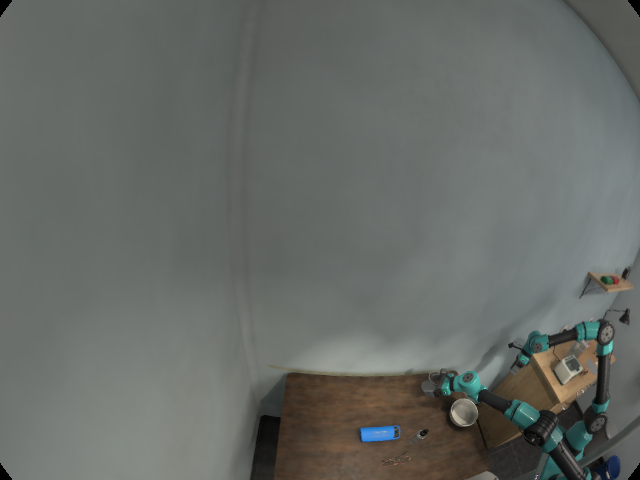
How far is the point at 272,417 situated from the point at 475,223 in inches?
64.82

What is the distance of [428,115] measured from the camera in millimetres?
508

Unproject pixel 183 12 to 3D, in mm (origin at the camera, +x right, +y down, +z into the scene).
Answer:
(-206, -344, 190)

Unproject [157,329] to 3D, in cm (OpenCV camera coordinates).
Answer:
(-26.3, 14.5, 29.8)

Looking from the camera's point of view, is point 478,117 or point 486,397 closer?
point 478,117

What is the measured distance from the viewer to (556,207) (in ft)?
1.937

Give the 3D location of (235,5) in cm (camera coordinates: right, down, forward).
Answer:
(-19.0, -52.8, 31.5)

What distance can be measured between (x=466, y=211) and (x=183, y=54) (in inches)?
31.13

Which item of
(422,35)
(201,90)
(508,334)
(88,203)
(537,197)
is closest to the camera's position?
(88,203)

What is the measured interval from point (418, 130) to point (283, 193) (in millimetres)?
397

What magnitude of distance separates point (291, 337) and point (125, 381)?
2.330 ft

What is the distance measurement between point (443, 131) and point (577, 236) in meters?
0.959

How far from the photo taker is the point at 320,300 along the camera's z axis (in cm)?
77.5

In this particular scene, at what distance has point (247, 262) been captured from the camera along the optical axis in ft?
2.344

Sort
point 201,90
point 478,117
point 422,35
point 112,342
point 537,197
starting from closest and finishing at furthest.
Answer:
point 112,342 → point 201,90 → point 422,35 → point 478,117 → point 537,197

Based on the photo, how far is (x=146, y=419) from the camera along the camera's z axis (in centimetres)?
22.1

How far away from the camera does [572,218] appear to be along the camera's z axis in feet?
1.980

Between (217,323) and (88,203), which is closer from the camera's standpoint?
(88,203)

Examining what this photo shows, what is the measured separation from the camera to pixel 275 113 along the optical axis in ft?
1.709

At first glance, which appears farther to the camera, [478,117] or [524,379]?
[524,379]

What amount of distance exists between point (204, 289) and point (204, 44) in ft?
1.682

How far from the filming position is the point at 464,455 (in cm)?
55.7

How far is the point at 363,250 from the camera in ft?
2.254
